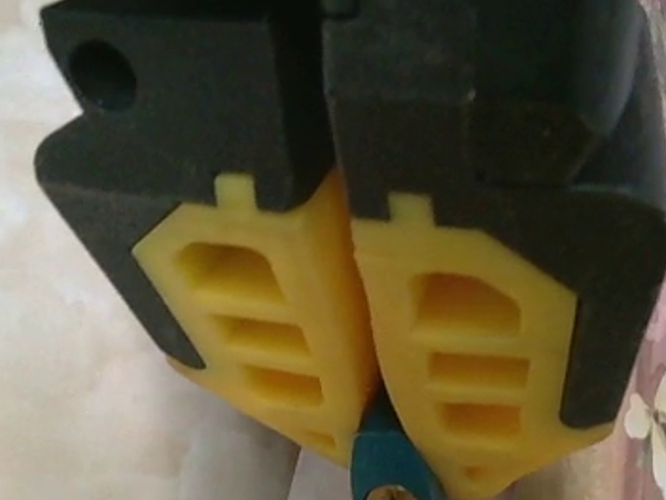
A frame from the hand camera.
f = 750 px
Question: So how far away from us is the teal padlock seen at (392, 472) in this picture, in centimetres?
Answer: 9.6 centimetres.

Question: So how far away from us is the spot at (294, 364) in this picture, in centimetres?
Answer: 8.6 centimetres.

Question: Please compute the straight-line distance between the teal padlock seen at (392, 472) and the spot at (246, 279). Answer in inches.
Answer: 1.4 inches.

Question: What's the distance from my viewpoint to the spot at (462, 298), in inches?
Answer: 2.8 inches.

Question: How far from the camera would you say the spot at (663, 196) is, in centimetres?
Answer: 5.2 centimetres.

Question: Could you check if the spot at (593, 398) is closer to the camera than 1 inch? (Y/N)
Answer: N.

